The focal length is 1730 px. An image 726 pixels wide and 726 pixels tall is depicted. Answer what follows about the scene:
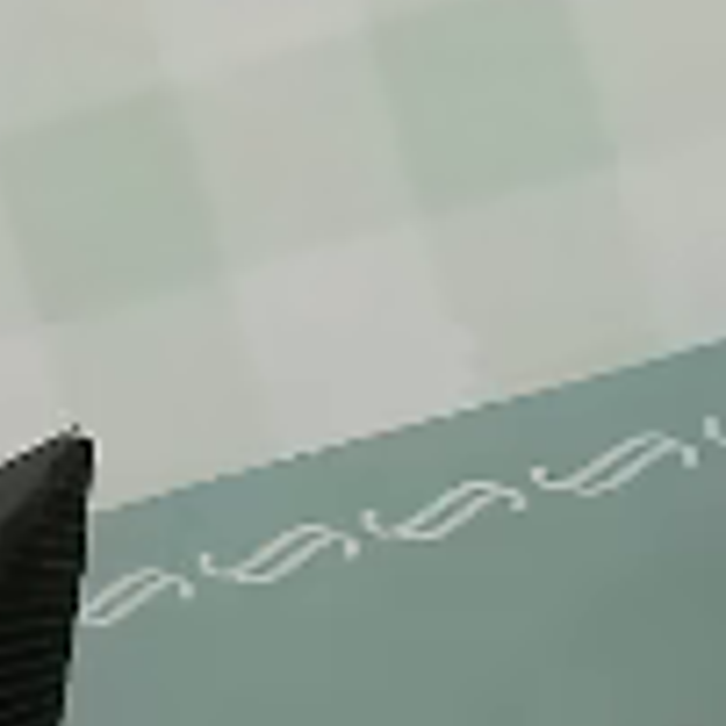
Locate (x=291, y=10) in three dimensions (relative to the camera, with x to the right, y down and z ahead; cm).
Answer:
(-1.4, -6.7, 32.7)

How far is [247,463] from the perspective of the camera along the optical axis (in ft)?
1.134

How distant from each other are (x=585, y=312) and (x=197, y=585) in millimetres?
95

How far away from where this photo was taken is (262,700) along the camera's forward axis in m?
0.355

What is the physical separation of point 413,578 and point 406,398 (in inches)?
1.43

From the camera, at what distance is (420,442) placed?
341 millimetres

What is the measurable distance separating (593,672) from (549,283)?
78 mm

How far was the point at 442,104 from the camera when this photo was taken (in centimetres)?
32.8

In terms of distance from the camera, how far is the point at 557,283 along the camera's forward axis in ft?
1.089

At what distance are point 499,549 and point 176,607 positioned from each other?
66mm

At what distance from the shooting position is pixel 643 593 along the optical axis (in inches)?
13.47

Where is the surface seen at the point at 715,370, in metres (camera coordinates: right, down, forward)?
(0.068, 0.001, 0.332)

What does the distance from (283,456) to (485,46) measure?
9.0 centimetres

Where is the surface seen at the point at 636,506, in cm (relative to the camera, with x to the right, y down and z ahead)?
(5.3, 2.8, 33.9)

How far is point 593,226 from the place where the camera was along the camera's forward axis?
329mm

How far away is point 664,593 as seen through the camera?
1.121 feet

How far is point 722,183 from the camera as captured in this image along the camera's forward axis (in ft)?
1.065

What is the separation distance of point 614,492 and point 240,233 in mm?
89
